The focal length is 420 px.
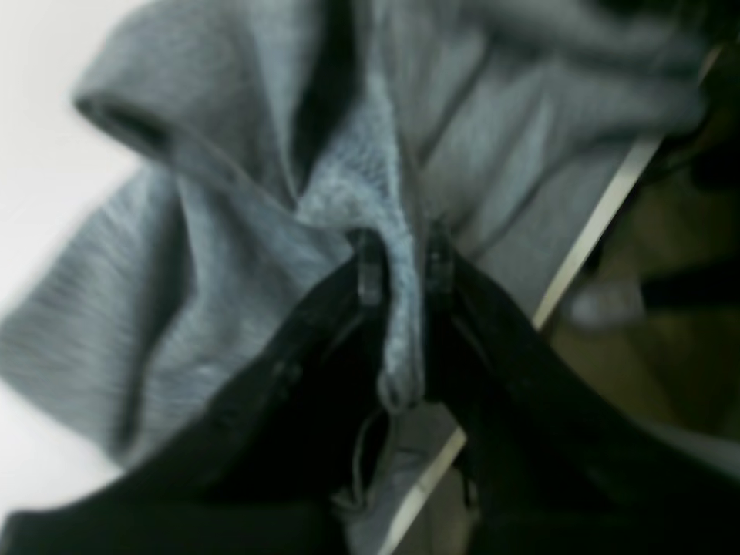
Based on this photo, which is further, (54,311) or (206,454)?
(54,311)

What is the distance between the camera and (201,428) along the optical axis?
63 mm

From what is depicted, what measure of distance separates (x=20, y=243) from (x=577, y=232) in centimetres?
23.1

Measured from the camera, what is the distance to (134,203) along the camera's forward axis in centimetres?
16.7

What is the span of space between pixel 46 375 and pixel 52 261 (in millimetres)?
41

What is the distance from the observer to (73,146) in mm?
172

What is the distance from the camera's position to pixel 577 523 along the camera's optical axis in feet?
0.12

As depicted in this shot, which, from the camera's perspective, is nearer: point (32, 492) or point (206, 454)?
point (206, 454)

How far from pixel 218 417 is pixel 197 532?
25 mm

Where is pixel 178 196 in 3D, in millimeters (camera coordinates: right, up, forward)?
(-72, 31, 168)

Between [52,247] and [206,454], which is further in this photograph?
[52,247]

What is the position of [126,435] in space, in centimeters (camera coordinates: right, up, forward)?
(-9.0, -5.9, 16.4)

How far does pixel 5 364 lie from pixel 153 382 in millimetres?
50

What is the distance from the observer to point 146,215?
167 mm

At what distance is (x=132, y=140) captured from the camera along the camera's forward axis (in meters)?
0.17

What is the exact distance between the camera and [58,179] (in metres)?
0.17

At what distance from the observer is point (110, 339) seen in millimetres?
163

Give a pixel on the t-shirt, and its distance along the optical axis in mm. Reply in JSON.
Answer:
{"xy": [231, 231], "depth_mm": 168}
